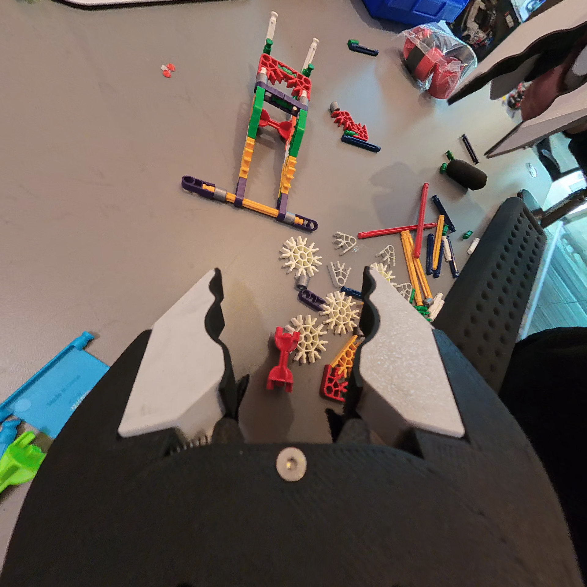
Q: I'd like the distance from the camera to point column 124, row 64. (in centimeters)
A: About 19.4 centimeters.
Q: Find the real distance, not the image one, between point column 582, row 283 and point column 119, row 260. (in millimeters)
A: 4563 millimeters or so.
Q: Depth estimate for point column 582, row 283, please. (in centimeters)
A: The depth is 296.9 centimeters.
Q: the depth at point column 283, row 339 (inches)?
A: 7.0 inches, roughly.
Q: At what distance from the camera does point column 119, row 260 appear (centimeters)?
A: It's 15.9 centimeters away.
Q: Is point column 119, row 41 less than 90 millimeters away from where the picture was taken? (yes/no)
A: no
